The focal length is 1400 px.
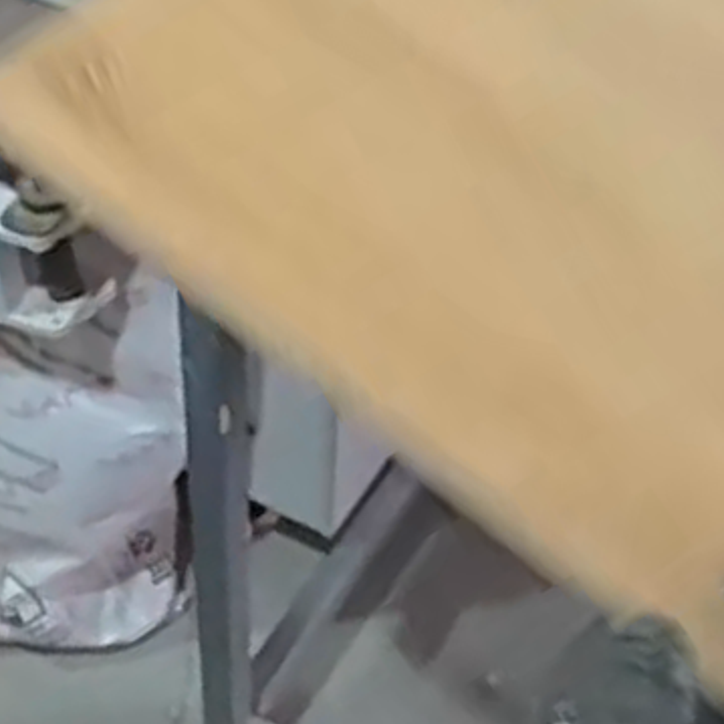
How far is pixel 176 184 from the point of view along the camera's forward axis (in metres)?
0.524

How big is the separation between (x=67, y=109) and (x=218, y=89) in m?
0.060

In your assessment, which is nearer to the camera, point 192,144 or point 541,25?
point 192,144

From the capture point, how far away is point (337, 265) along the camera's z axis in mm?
513

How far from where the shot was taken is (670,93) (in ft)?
1.914

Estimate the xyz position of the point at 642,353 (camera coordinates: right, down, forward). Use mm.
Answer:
(104, -3, 520)

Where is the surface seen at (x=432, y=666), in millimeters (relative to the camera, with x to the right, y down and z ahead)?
(68, 293, 1345)

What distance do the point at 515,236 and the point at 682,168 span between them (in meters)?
0.084

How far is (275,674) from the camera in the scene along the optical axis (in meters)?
1.298

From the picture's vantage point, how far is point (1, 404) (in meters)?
1.197

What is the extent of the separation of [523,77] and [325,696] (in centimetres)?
83.9

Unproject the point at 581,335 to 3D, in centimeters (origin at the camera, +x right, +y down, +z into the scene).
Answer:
(8.1, -1.0, 51.8)

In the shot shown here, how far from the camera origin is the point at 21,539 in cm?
124.0

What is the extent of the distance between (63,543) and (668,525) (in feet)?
2.819

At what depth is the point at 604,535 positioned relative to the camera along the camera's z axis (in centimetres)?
47.1

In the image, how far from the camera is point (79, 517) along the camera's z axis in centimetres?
122.4

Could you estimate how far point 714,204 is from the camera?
56.0cm

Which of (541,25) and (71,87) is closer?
(71,87)

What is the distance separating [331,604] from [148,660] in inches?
7.37

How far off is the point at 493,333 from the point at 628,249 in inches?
3.00
